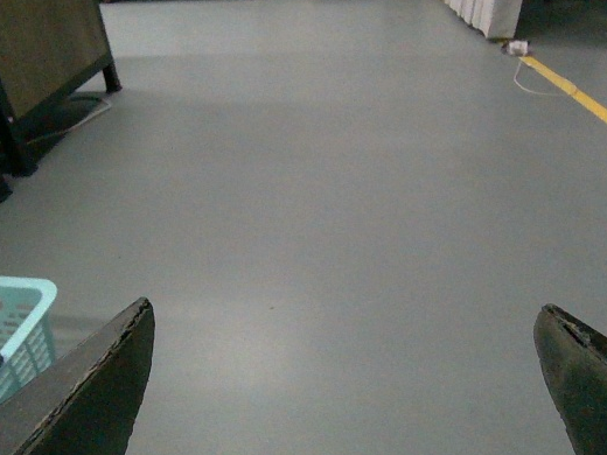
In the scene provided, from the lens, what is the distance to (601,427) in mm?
81

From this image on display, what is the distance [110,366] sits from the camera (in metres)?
0.080

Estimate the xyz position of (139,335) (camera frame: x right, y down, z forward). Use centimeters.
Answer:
(-3.2, 2.1, 9.0)

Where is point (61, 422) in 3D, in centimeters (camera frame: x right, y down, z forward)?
(-3.5, 2.9, 6.8)

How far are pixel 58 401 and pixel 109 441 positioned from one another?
0.057ft

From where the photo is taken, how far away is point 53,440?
0.220 feet

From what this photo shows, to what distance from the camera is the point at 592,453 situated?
84 mm

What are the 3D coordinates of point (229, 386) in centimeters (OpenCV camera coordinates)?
(-11.4, 24.4, 71.9)

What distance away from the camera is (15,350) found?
0.543 m

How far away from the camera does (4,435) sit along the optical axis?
0.063m

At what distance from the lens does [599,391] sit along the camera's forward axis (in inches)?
3.18

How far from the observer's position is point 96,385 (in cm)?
7.6

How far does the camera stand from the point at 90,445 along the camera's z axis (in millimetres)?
76
